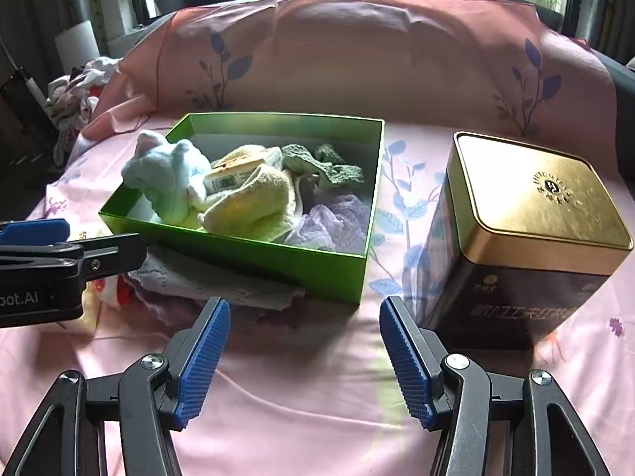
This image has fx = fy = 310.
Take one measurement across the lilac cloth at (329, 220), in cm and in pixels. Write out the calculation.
Physical span: about 6.5 cm
Opposite edges: (301, 217), (367, 225)
Apparent span = sqrt((367 - 301)^2 + (225 - 217)^2) = 66 px
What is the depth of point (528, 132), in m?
0.440
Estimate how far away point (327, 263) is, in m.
0.222
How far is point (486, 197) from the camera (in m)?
0.141
